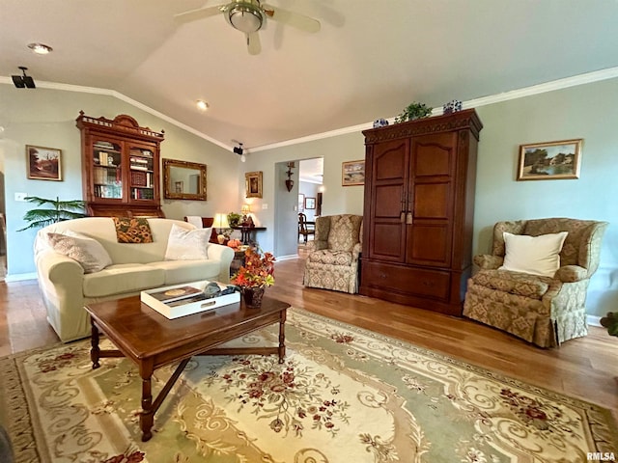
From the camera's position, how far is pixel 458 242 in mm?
2932

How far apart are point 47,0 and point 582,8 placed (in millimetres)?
4374

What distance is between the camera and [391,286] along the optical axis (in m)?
3.36

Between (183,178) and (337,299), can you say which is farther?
(183,178)

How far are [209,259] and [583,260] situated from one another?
354cm

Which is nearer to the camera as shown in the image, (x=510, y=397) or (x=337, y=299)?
(x=510, y=397)

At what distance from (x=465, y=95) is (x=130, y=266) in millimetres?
4049

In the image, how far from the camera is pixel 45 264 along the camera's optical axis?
2.18 meters

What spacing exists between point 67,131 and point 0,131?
704 mm

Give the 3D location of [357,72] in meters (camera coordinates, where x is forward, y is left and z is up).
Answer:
(3.21, -0.55, 1.79)

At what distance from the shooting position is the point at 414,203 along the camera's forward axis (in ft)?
10.4

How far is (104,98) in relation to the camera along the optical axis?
181 inches

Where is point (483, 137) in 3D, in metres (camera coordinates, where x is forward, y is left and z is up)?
(3.34, -2.04, 1.10)

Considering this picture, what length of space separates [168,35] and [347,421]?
3.97 metres

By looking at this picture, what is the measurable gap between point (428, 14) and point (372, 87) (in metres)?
1.08

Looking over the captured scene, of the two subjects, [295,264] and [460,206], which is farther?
[295,264]

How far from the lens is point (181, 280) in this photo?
291 cm

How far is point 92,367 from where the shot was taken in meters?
1.83

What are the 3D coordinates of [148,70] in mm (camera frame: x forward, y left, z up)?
(3926, 2215, 2215)

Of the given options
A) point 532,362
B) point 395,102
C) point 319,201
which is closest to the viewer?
point 532,362

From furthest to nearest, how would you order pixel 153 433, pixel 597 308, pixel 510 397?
1. pixel 597 308
2. pixel 510 397
3. pixel 153 433

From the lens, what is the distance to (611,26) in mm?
2189

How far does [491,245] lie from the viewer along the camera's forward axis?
329 cm
